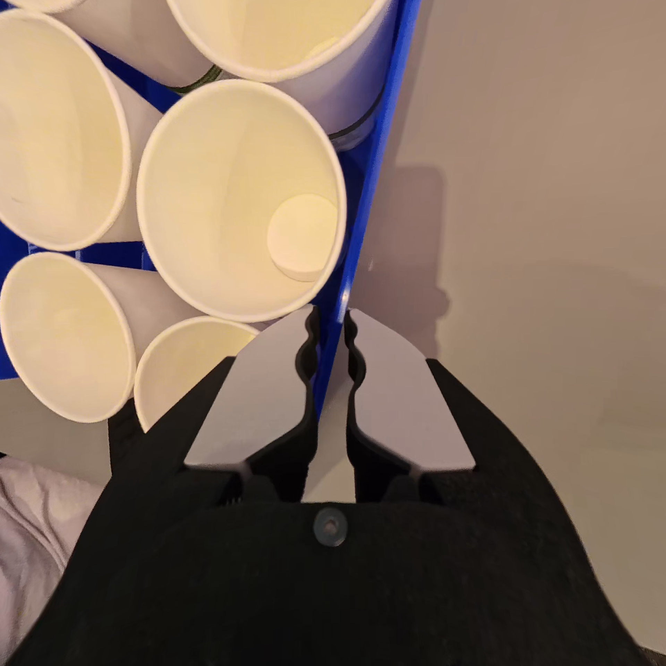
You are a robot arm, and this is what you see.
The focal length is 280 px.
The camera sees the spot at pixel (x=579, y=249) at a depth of 18.5 centimetres.
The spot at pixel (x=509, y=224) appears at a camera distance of 19.0 centimetres.
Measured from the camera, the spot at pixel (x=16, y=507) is 41.3 centimetres away.
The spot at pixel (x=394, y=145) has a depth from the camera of 19.2 centimetres.
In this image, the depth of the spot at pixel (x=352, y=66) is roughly 10.6 centimetres.
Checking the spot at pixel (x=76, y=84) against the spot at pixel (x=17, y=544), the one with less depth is the spot at pixel (x=76, y=84).
